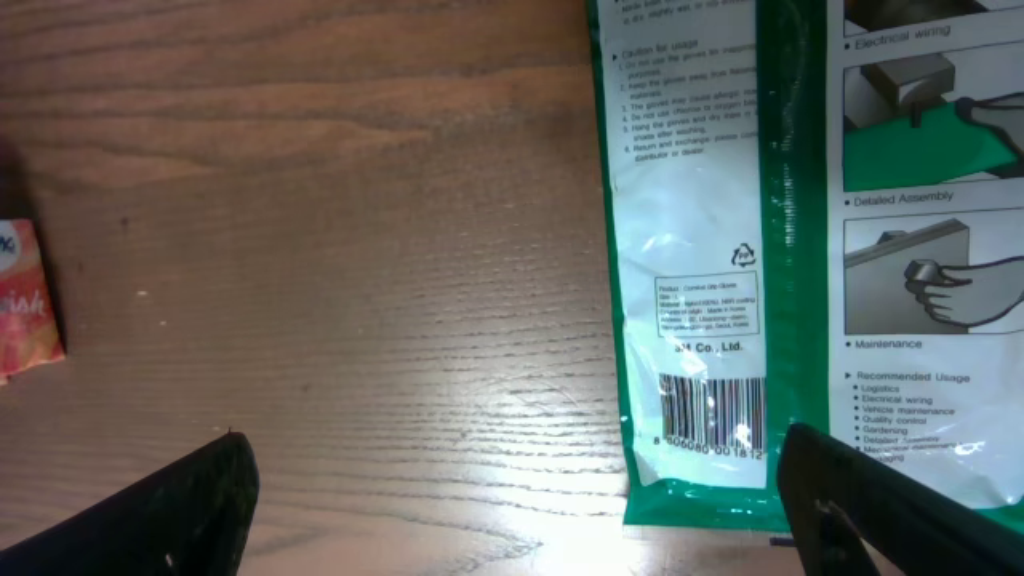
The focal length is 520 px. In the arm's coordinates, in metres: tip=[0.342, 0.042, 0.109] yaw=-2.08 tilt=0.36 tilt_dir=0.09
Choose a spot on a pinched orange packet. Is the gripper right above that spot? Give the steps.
Pinched orange packet: at (29, 338)
Where the gripper would land: (569, 332)
Offset right in the image ≈ -0.262 m
Offset up in the image ≈ -0.012 m
Image right, in the arm's axes = (cos(yaw), sin(yaw)) = (cos(-2.08), sin(-2.08)) = (-0.487, -0.873)
Image up, in the arm's axes = (-sin(yaw), cos(yaw)) = (0.873, -0.487)
Move = offset right × image right + offset up × image up = -0.262 × (-0.487, -0.873) + (-0.012) × (0.873, -0.487) = (0.117, 0.235) m
Goal = tip + move = (0.342, 0.042) + (0.117, 0.235) = (0.459, 0.277) m
Distance to move = √(0.117² + 0.235²) = 0.263 m
Lined up (within 0.02 m)? 0.263 ≥ 0.02, so no
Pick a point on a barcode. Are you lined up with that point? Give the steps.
Barcode: at (712, 408)
Where the gripper would land: (569, 332)
Offset right in the image ≈ 0.054 m
Offset up in the image ≈ -0.023 m
Image right, in the arm's axes = (cos(yaw), sin(yaw)) = (cos(-2.08), sin(-2.08)) = (-0.487, -0.873)
Image up, in the arm's axes = (-sin(yaw), cos(yaw)) = (0.873, -0.487)
Move = offset right × image right + offset up × image up = 0.054 × (-0.487, -0.873) + (-0.023) × (0.873, -0.487) = (-0.046, -0.036) m
Goal = tip + move = (0.342, 0.042) + (-0.046, -0.036) = (0.296, 0.006) m
Distance to move = √((-0.046)² + (-0.036)²) = 0.058 m
Lined up (within 0.02 m)? 0.058 ≥ 0.02, so no
